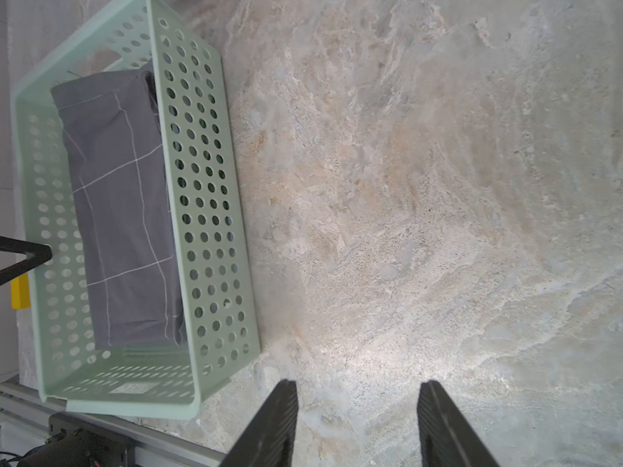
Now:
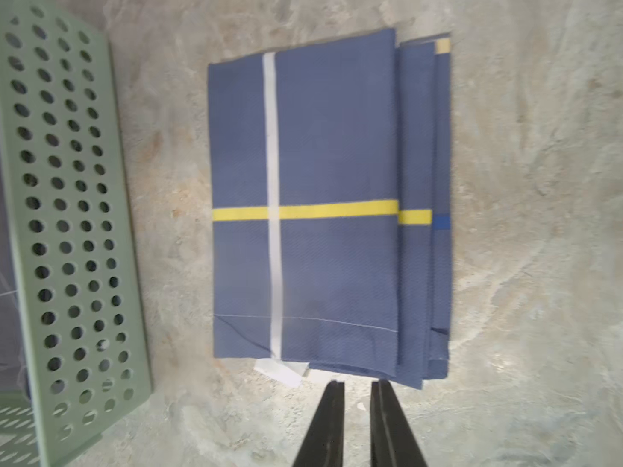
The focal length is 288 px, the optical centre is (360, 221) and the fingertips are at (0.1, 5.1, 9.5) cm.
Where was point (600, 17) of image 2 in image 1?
out of view
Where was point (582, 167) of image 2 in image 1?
out of view
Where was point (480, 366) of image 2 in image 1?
[550, 369]
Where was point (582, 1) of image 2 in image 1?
out of view
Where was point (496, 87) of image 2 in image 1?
[592, 101]
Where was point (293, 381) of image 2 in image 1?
[364, 358]
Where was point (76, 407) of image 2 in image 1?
[213, 351]
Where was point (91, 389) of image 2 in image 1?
[222, 338]
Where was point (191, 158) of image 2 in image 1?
[290, 155]
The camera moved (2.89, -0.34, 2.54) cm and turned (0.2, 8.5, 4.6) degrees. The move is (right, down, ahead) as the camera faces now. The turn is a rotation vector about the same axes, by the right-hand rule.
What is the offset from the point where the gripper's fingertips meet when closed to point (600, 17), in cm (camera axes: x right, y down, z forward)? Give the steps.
Match in image 1: out of view, so can't triangulate
Estimated depth ≈ 17.3 cm
Right of the camera ≈ 14.5 cm
Down from the camera ≈ -11.5 cm
Offset = (right, down, depth) − fingertips = (14.5, -11.5, 17.3) − (0.1, 5.1, 9.5) = (14.4, -16.6, 7.8) cm
Between the fingers? no
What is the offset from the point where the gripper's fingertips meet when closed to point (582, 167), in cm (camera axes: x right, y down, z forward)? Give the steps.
Match in image 1: out of view, so can't triangulate
Estimated depth ≈ 17.7 cm
Right of the camera ≈ 13.7 cm
Down from the camera ≈ -3.1 cm
Offset = (right, down, depth) − fingertips = (13.7, -3.1, 17.7) − (0.1, 5.1, 9.5) = (13.6, -8.2, 8.2) cm
Between the fingers? no
